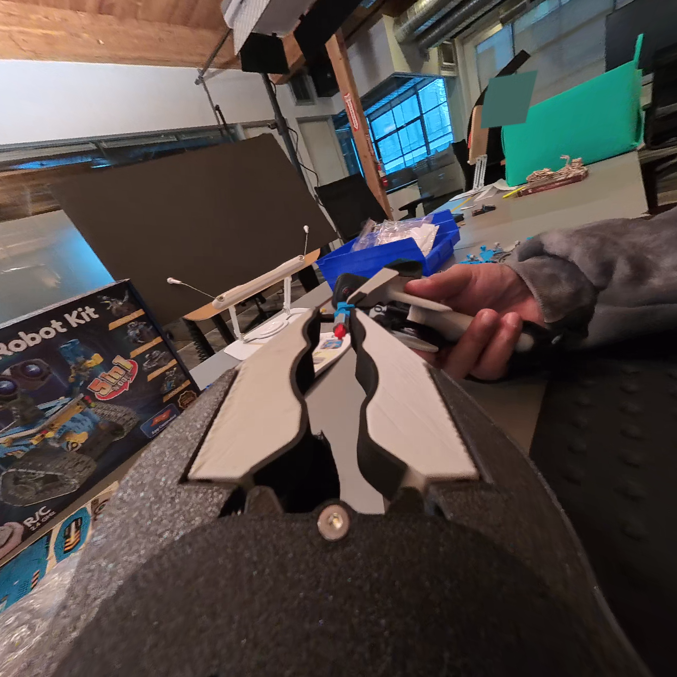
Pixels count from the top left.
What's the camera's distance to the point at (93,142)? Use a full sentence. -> Along the camera's viewing axis, the point at (93,142) is 309.7 cm out.
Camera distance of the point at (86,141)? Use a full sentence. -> Relative to the camera, the point at (86,141) sits at a depth of 305.1 cm.
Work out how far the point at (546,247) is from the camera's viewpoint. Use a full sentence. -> The camera sees the point at (546,247) at a depth of 25.5 cm.
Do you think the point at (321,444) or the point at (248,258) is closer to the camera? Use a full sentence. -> Between the point at (321,444) and the point at (248,258), the one that comes first in depth is the point at (321,444).
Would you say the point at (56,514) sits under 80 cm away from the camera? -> yes
